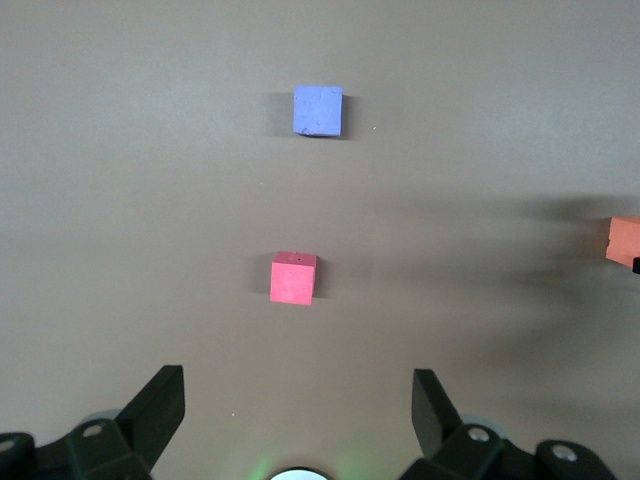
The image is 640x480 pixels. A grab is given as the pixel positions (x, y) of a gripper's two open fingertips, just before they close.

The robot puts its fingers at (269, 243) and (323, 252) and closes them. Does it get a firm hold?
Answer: No

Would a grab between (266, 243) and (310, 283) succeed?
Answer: No

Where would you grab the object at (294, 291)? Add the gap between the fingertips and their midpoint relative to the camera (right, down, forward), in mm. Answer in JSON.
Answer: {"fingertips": [[267, 274], [320, 279]], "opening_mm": 81, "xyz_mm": [-44, 49, 583]}

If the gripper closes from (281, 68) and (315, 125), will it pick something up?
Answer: No

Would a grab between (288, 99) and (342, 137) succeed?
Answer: Yes

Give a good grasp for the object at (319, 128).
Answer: [[289, 112], [349, 113]]

